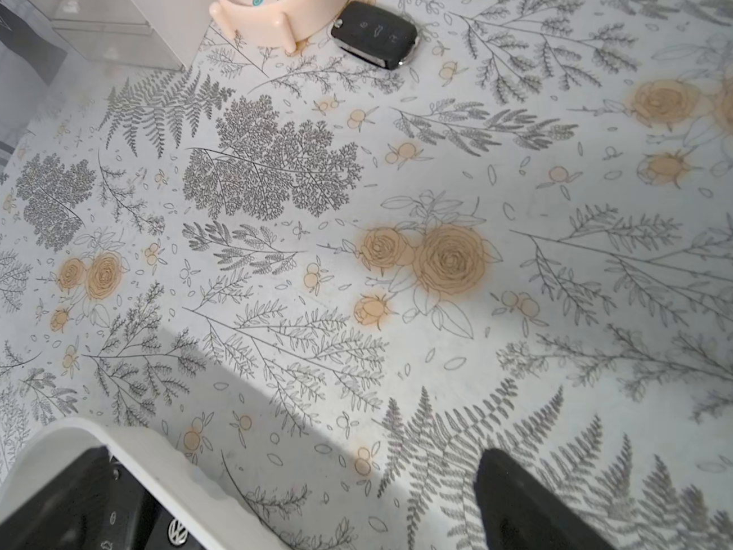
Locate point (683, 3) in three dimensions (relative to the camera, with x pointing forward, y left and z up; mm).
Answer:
(260, -184, 152)

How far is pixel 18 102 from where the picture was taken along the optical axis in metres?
0.392

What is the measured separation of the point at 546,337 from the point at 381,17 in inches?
9.03

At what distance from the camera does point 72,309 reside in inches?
11.50

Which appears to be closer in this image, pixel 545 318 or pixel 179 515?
pixel 179 515

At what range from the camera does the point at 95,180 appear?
0.322m

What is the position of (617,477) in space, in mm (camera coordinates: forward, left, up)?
(211, -114, -88)

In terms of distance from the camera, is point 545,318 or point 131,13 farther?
point 131,13

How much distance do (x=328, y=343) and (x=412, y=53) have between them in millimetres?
208

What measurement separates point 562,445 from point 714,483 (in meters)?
0.056

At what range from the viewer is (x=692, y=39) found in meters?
0.253

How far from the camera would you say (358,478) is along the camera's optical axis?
0.227 meters

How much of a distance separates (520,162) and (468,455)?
16.3 cm

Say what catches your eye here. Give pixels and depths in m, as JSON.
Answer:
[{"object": "lone black car key", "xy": [376, 33], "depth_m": 0.276}]

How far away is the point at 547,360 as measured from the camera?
0.743ft

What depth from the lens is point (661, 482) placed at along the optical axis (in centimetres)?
20.8

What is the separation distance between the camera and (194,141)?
30.9cm

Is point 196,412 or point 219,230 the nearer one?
point 196,412
